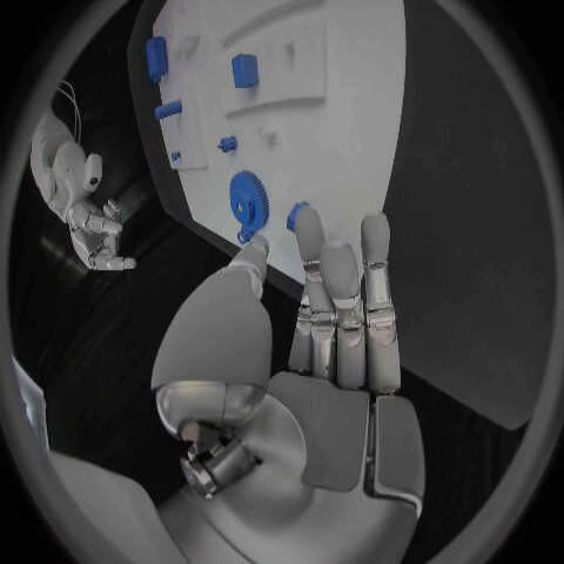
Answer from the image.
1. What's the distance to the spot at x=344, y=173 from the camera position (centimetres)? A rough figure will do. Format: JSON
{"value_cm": 12}
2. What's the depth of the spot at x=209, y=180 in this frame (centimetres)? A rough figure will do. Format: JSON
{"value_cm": 23}
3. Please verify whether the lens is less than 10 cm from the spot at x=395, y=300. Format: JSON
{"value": false}
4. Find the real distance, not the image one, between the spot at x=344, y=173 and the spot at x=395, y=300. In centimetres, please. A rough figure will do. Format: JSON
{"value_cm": 13}
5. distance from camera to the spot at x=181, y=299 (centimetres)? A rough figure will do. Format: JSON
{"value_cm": 67}
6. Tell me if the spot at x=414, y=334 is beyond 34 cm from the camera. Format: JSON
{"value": false}
